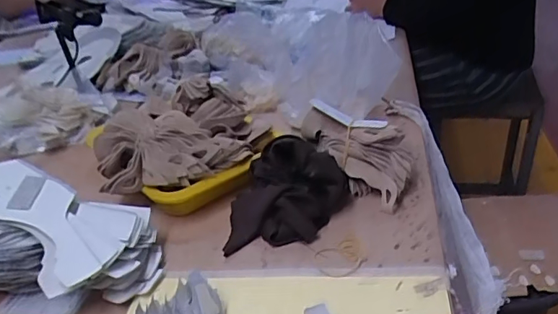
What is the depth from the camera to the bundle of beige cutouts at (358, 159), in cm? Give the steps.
Opposite edges: (302, 122), (411, 178)
Actual size parallel to the image plane ≈ 15.5 cm
Apparent size = √((411 − 302)² + (178 − 122)²) = 123 px
Focal length ≈ 500 px
Depth = focal length × actual size / apparent size = 500 × 15.5 / 123 = 63.0 cm
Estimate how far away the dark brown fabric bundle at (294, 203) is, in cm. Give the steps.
Opposite edges: (231, 202), (347, 202)
Actual size parallel to the image plane ≈ 13.5 cm
Apparent size = 347 − 231 = 116 px
Depth = focal length × actual size / apparent size = 500 × 13.5 / 116 = 58.2 cm
